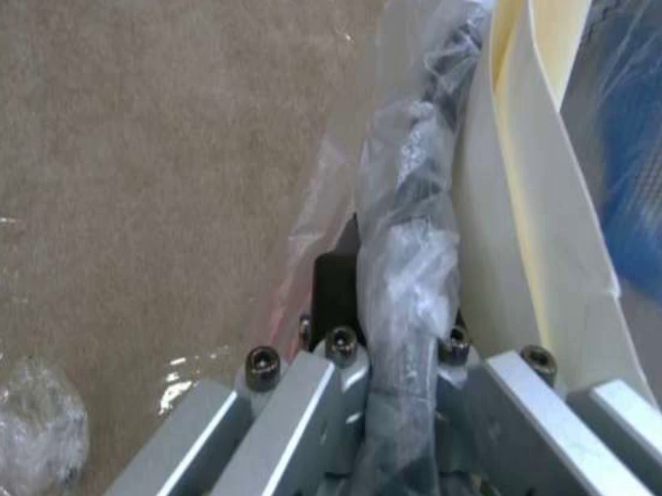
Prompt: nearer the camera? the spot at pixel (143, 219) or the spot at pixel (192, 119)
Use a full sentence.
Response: Comparing the spot at pixel (143, 219) and the spot at pixel (192, 119), the smaller distance from the camera belongs to the spot at pixel (143, 219).

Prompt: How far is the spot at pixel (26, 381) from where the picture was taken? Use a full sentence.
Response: Relative to the camera, the spot at pixel (26, 381) sits at a depth of 36.0 cm.

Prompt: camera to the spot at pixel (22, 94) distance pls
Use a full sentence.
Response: From the viewpoint of this photo, the spot at pixel (22, 94) is 48.6 cm away.

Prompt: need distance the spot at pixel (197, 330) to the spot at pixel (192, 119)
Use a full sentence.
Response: Measured point to point, the spot at pixel (197, 330) and the spot at pixel (192, 119) are 23.7 cm apart.

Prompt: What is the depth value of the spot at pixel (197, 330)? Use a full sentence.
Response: The spot at pixel (197, 330) has a depth from the camera of 47.2 cm.

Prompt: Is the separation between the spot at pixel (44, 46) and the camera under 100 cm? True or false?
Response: true

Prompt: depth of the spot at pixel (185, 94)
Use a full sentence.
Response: From where the picture was taken, the spot at pixel (185, 94) is about 57.8 cm away.

